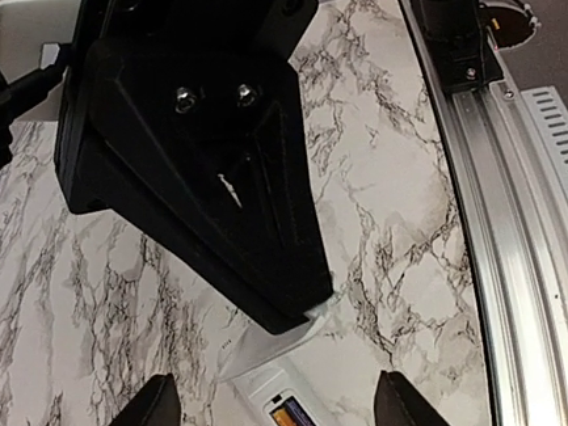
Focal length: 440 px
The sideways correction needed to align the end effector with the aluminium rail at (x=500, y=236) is 17.9 centimeters to the right.
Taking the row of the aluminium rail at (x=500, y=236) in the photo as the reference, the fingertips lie below it.
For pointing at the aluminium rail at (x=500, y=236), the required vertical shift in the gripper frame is down.
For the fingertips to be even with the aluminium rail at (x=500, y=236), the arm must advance 20.4 centimeters.
